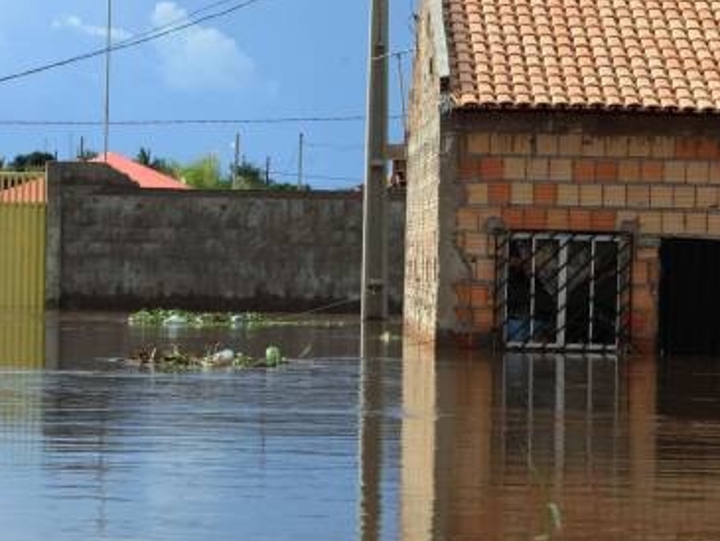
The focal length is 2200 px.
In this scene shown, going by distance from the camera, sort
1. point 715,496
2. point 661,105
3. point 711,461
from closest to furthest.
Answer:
1. point 715,496
2. point 711,461
3. point 661,105

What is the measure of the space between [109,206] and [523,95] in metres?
15.8

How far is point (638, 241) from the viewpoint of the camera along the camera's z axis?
2659 cm

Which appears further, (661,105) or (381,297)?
(381,297)

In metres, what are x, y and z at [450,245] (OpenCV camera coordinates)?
(1.10, -0.30, 26.64)

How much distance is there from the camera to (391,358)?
2419cm

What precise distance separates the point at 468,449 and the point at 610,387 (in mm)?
7119

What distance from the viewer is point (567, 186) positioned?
87.0 feet

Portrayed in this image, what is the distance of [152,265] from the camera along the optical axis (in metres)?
40.5

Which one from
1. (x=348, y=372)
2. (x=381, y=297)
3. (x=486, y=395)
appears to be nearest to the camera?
(x=486, y=395)

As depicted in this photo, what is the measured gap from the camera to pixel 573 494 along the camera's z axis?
1004 cm

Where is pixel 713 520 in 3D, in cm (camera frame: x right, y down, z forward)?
(147, 104, 906)

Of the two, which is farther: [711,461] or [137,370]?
[137,370]

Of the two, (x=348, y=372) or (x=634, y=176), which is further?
(x=634, y=176)

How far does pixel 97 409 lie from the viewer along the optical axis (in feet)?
49.3

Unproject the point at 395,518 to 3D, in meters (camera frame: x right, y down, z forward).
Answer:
(0.14, 1.01, 8.97)

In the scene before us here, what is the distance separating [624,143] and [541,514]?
17.7 m

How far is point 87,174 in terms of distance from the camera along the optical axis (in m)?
41.1

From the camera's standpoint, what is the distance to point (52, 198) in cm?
4047

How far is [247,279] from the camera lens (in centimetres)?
4060

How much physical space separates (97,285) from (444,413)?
25.9 m

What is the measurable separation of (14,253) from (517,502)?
1258 inches

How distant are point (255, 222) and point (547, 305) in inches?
565
